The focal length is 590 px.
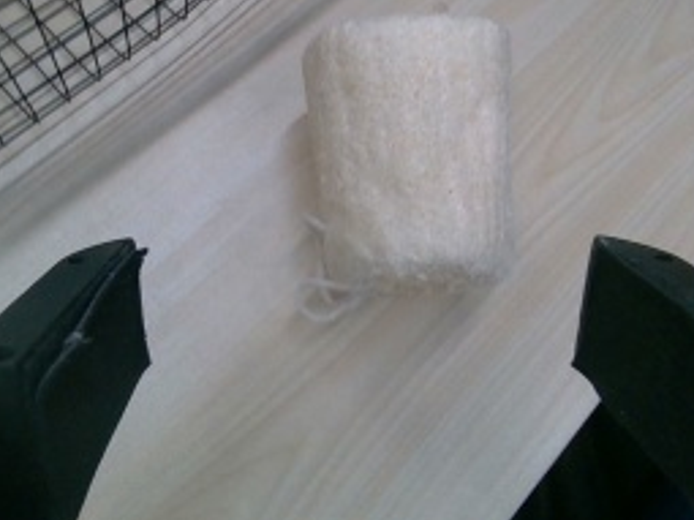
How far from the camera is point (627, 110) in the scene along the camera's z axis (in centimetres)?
26.0

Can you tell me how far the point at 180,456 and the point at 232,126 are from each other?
0.116 meters

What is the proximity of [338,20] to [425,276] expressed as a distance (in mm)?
124

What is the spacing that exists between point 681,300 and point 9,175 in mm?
197

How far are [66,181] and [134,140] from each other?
0.027 metres

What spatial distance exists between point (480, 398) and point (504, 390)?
1.0 cm

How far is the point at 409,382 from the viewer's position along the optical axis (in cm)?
21.3

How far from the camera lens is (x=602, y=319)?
9.4cm

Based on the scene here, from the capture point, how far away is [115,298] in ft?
0.278

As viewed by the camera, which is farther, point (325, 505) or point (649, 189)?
point (649, 189)

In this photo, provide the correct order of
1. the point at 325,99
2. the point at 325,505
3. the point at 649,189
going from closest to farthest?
the point at 325,99
the point at 325,505
the point at 649,189

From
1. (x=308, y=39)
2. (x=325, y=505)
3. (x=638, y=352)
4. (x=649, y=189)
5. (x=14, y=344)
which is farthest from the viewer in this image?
(x=649, y=189)

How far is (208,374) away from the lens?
0.196 meters

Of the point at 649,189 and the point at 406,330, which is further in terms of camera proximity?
the point at 649,189

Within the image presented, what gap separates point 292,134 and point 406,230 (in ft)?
0.260

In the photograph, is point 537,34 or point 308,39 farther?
point 537,34

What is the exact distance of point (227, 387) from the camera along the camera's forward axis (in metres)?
0.197

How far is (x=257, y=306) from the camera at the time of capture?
204 millimetres

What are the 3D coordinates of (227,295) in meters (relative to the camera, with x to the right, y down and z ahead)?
(-0.042, 0.012, 0.203)

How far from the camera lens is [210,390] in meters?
0.195

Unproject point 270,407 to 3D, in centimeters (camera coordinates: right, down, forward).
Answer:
(-2.6, 4.9, 19.9)

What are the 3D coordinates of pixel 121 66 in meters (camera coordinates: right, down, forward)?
(-0.083, -0.071, 0.209)

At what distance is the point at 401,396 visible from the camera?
8.30 inches
